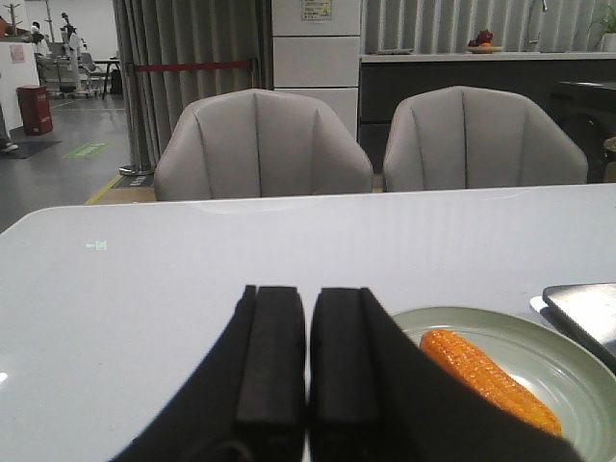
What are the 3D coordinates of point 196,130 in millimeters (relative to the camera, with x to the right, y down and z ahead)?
(-254, -180, 1074)

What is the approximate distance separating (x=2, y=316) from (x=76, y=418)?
20.7cm

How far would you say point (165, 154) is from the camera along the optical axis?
3.393 feet

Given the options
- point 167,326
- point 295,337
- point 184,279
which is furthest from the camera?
point 184,279

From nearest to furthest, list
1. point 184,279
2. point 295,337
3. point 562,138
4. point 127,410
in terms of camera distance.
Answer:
1. point 295,337
2. point 127,410
3. point 184,279
4. point 562,138

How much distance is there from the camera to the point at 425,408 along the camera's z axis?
69 millimetres

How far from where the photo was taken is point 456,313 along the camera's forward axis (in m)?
0.45

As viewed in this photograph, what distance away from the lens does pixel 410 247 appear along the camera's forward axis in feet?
2.16

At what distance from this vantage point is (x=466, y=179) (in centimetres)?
121.9

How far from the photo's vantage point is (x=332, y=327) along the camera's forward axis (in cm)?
9.9

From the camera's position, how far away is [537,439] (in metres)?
0.06

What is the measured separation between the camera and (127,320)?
49.1cm

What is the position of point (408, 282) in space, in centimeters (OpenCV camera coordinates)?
(11.9, 8.7, 56.2)

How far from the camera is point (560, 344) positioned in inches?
15.76

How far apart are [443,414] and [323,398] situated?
0.02 meters

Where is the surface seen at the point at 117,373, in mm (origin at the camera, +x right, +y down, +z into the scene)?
(-165, 142, 411)

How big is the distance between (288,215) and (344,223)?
98mm

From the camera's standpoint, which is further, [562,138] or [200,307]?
[562,138]

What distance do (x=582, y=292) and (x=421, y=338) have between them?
0.553 ft

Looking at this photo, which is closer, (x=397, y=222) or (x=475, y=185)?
(x=397, y=222)

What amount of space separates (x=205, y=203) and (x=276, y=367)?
784 millimetres

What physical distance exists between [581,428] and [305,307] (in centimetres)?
26.7
